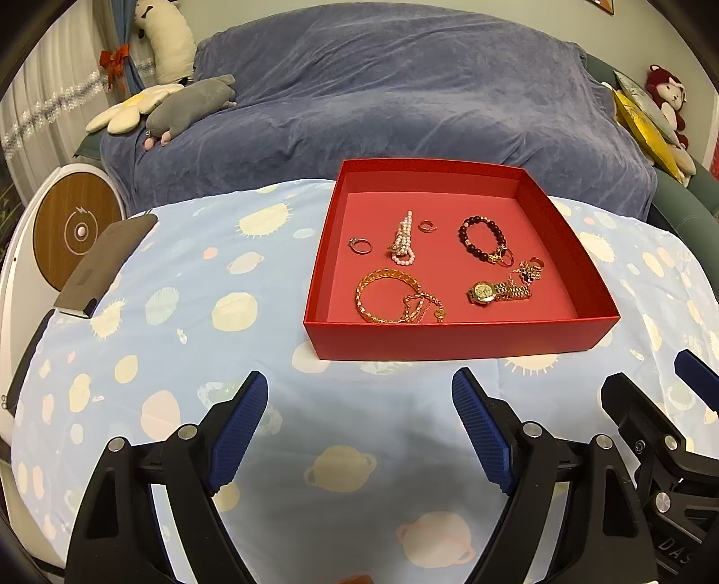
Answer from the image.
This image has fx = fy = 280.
Input: I'd like the distance from the camera to the light blue planet-print cloth near (292, 438).
Output: Approx. 166 millimeters.
Input: Give the depth of the blue-covered sofa near (382, 90) relative to the camera.
Output: Approx. 793 millimeters.
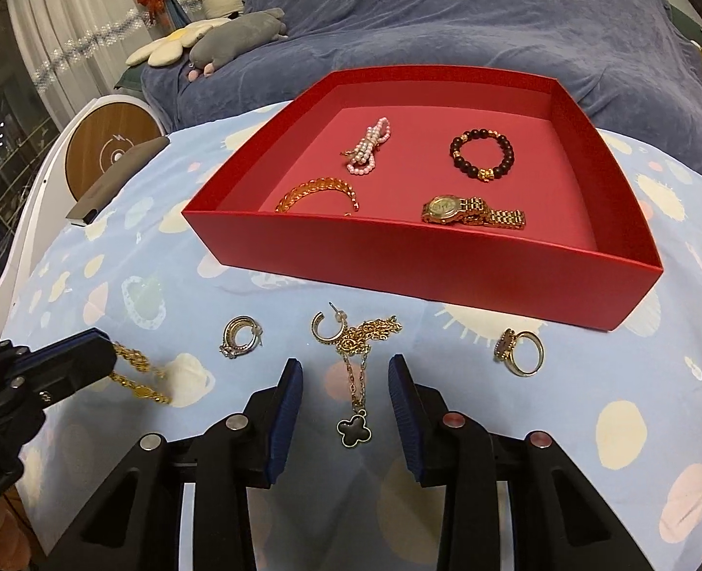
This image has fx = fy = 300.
Input: I'd like the distance from the camera to the red box near (440, 264).
Output: Approx. 116 millimeters.
Input: Give the depth of the gold watch near (470, 211) relative to the camera.
Output: Approx. 156 millimeters.
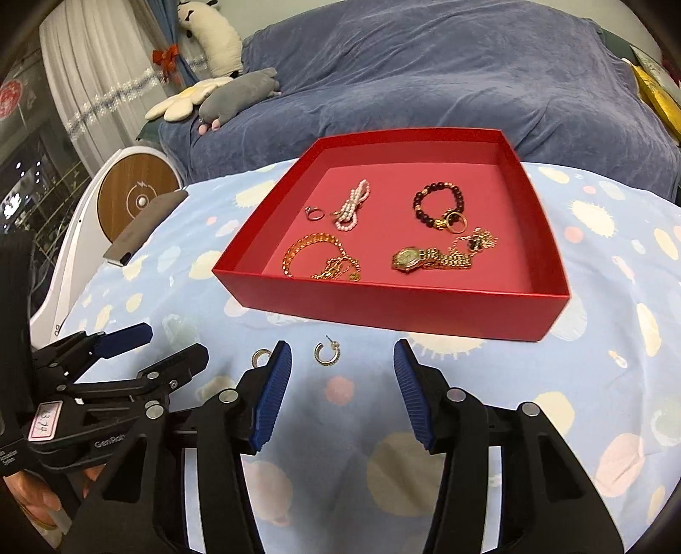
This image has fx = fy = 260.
Input: I'd like the distance from the camera to the gold wristwatch near (422, 258).
Output: Approx. 191 millimeters.
Input: Give the depth of the shallow red cardboard tray near (396, 305) relative to the camera.
Output: Approx. 146 millimeters.
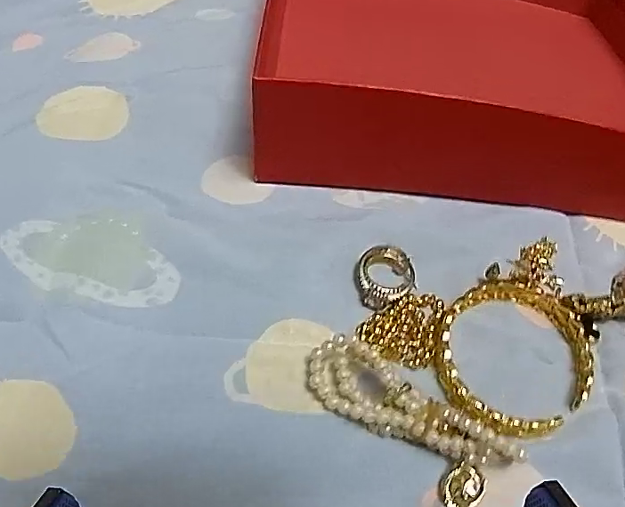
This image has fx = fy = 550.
Input: I'd like the distance from the camera to the red box near (479, 160).
Output: Approx. 205 millimeters.
Input: Give the depth of the point at (4, 213) relative to the camera.
Output: Approx. 199 millimeters.
